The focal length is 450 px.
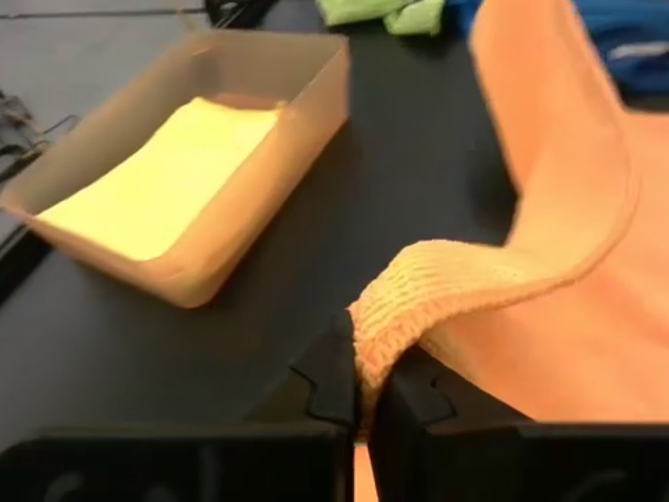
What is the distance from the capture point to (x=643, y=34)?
1.209 feet

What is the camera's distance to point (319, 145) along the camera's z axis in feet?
1.23

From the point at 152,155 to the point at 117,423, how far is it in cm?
23.8

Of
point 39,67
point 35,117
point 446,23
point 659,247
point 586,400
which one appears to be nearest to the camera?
point 586,400

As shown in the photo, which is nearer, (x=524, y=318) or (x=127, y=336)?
(x=524, y=318)

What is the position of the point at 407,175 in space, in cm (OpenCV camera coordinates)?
(5.7, -6.0, 35.8)

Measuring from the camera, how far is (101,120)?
0.38 meters

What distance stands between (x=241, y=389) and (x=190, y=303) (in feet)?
0.25

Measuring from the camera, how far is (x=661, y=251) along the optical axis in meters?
0.27

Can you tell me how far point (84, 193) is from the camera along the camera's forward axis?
352mm

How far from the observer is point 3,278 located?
1.205 feet

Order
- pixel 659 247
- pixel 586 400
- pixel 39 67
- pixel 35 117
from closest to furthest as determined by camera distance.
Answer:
1. pixel 586 400
2. pixel 659 247
3. pixel 35 117
4. pixel 39 67

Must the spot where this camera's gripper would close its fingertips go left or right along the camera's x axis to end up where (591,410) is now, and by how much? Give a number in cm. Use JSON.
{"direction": "right", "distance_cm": 11.6}

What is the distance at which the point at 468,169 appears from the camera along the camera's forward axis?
1.148ft

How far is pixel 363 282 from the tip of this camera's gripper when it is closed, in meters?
0.19

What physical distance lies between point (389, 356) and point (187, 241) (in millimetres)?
221

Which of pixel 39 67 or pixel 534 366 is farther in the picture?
pixel 39 67

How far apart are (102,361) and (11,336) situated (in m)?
0.09

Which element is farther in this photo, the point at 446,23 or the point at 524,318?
the point at 446,23

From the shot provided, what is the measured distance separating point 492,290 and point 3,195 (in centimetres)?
37.1

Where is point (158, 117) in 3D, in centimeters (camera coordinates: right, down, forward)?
(-17.1, -12.9, 42.8)

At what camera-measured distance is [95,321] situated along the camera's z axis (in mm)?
324

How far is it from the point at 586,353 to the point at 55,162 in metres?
0.39

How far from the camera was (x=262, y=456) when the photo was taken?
0.04 metres

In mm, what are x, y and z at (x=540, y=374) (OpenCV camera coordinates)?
(100, 60, 223)

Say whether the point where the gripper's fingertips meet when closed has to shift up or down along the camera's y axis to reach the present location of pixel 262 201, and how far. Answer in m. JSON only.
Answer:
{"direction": "up", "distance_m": 0.055}

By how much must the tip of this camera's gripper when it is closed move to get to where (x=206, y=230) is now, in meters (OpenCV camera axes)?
(-0.086, -0.033, 0.173)
